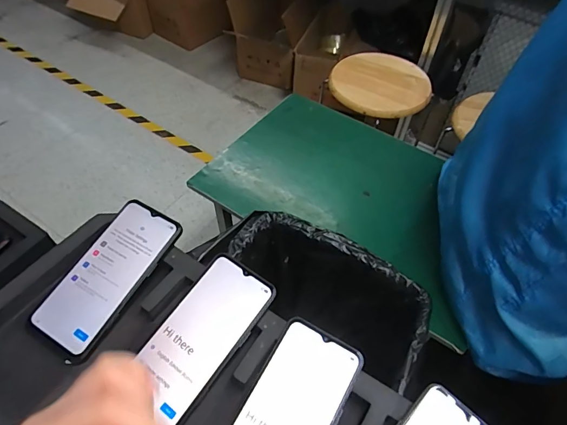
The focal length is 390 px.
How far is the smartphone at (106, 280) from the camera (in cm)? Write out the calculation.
Opposite edges: (158, 211), (52, 340)
Actual size across the line of sight ≈ 17.2 cm
Size in pixels = √((158 - 52)² + (340 - 211)²) = 167 px
Depth = focal length · actual size / size in pixels = 390 · 17.2 / 167 = 40.2 cm
